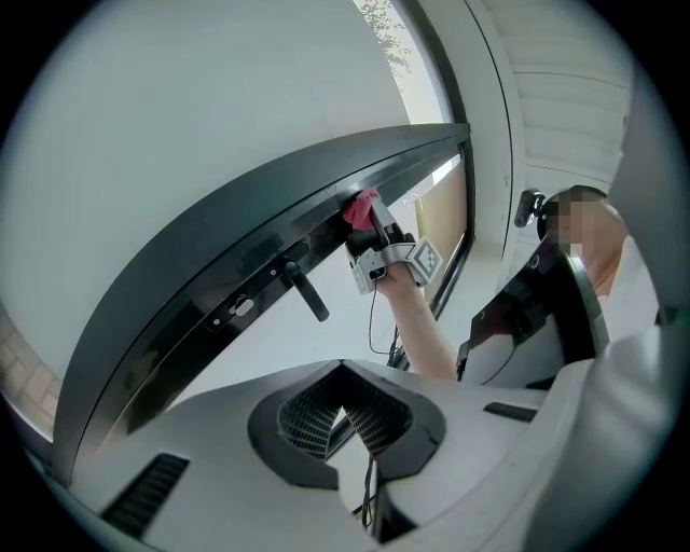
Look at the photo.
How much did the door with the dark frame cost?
The photo can't tell me what the door cost.
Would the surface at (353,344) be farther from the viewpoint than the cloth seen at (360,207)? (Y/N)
Y
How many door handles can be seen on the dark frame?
One
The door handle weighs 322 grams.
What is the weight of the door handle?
322 grams
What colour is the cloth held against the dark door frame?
Pinkish red
